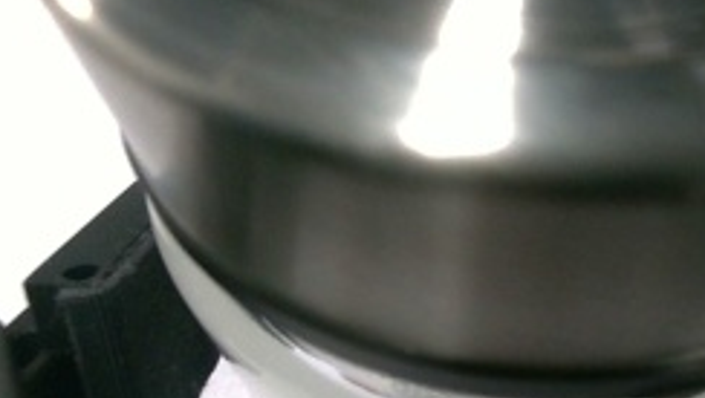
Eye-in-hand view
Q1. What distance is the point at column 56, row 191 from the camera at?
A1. about 24.6 cm

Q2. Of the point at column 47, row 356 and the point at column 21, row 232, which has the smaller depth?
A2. the point at column 47, row 356

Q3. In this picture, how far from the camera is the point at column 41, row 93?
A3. about 27.9 cm

